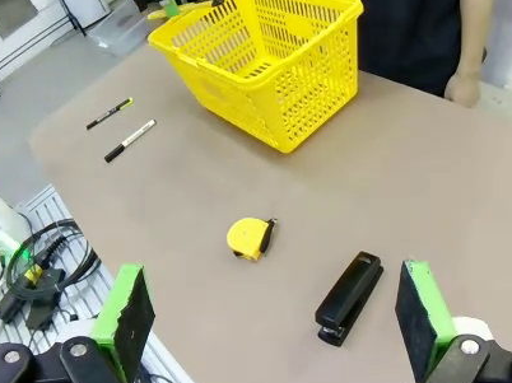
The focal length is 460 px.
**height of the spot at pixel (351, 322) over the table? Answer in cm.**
2.1

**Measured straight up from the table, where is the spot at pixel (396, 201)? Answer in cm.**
0.0

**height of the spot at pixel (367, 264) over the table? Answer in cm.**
3.7

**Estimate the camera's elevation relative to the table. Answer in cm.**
53.5

